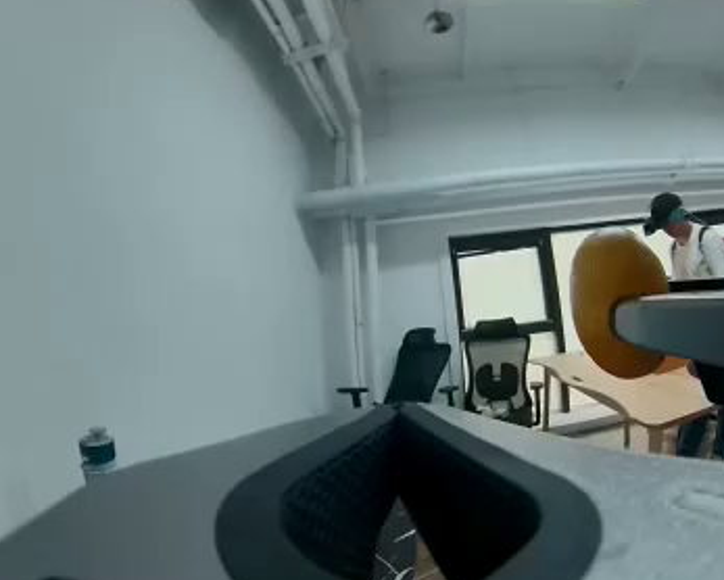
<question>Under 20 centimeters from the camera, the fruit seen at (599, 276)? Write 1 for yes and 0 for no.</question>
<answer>1</answer>
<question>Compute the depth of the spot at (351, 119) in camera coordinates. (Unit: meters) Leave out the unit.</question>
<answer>2.245</answer>
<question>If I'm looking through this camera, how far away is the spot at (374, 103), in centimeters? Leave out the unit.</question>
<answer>254.9</answer>
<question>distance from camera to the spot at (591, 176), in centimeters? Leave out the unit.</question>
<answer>184.8</answer>
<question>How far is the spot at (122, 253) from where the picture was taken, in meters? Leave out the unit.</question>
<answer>0.937</answer>
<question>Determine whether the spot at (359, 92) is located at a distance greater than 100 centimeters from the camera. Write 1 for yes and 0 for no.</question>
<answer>1</answer>
